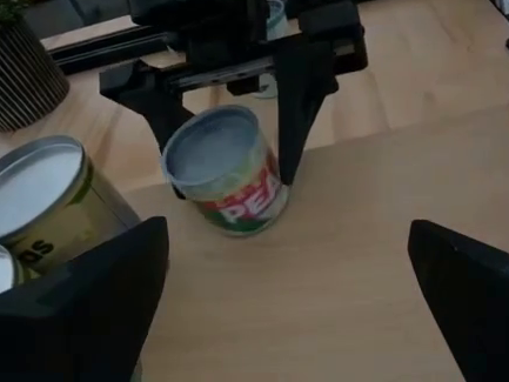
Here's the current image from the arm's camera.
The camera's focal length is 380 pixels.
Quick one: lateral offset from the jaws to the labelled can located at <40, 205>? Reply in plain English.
The lateral offset of the labelled can located at <40, 205> from the gripper fingertips is 11.6 cm left.
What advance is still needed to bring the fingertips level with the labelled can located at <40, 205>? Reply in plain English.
The gripper's remaining advance to be level with the labelled can located at <40, 205> is 6.6 cm.
